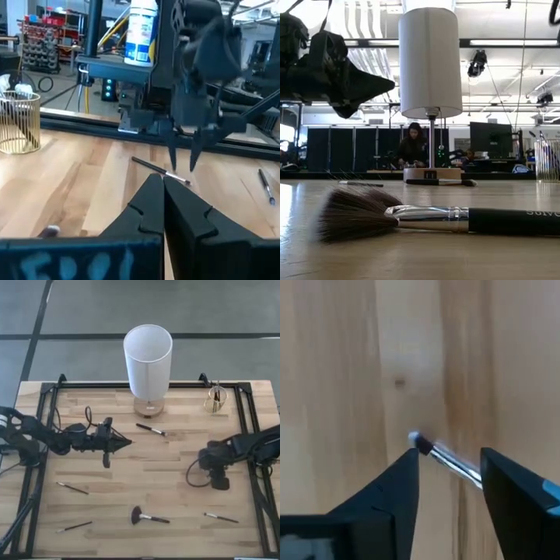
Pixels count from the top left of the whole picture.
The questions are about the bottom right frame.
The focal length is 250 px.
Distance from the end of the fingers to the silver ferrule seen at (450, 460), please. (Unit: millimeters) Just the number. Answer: 3
